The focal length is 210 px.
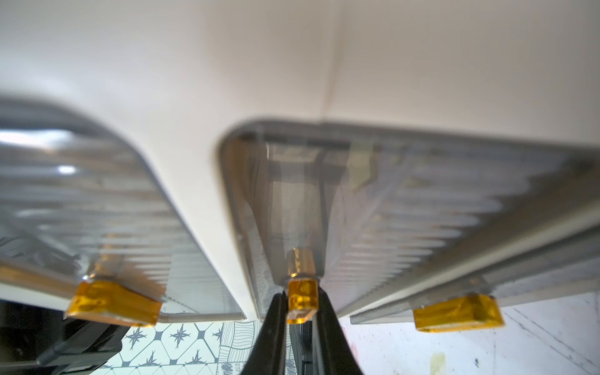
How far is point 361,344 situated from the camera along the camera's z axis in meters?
0.312

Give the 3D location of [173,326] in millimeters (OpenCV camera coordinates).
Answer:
(-345, 371, 587)

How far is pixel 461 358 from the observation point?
161 millimetres

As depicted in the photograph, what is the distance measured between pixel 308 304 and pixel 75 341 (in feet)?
0.537

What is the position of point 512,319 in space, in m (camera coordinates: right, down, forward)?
(0.134, 0.078, 0.130)

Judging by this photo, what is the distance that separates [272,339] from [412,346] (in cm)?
22.0

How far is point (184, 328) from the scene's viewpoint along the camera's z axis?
0.588 metres

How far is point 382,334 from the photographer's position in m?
0.260

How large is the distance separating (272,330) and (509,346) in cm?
16.1

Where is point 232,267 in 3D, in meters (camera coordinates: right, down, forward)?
(-0.024, 0.029, 0.079)

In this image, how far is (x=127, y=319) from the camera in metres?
0.099

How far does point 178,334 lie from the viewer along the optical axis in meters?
0.578

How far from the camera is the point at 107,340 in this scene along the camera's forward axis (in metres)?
0.162

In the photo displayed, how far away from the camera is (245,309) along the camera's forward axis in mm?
124

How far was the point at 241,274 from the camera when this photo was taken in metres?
0.084
